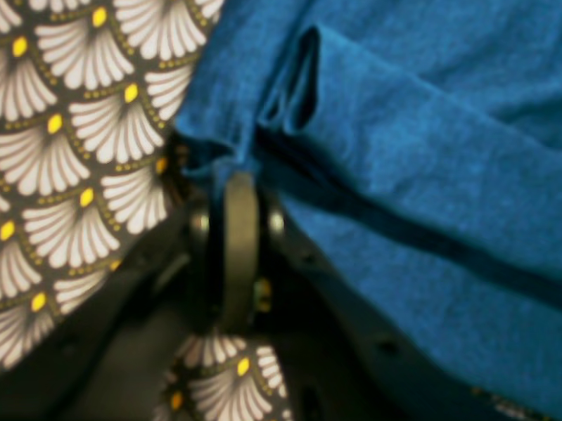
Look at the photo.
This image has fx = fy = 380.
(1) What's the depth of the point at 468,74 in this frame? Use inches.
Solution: Roughly 6.0 inches.
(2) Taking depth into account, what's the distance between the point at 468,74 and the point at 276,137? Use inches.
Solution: They're about 3.1 inches apart.
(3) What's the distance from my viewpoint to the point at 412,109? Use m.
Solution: Approximately 0.137 metres.
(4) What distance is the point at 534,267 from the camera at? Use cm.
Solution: 14.7 centimetres or so.
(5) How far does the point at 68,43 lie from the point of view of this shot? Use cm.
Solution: Somewhere near 12.2 centimetres.
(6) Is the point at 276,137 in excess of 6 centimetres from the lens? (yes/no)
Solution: Yes
